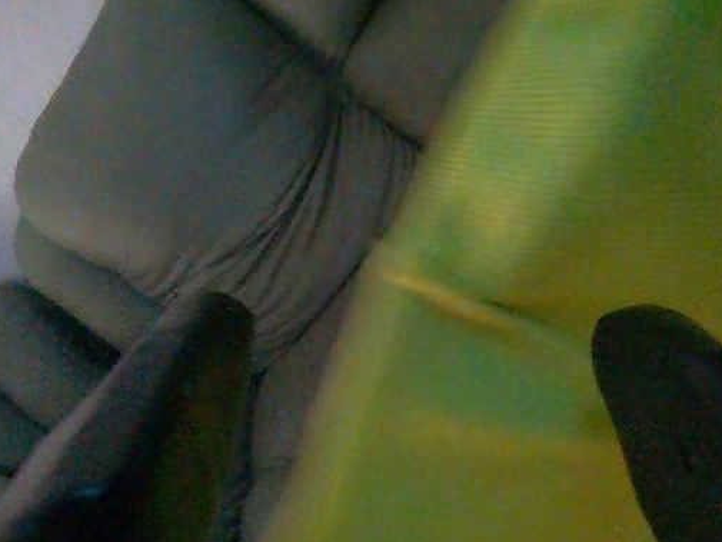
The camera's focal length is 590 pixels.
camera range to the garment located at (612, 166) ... 10.1 centimeters
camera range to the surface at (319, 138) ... 97.2 centimeters
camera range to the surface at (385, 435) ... 10.6 centimeters
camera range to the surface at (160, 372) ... 7.3 centimeters
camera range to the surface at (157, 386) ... 7.0 centimeters
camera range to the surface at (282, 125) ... 95.7 centimeters
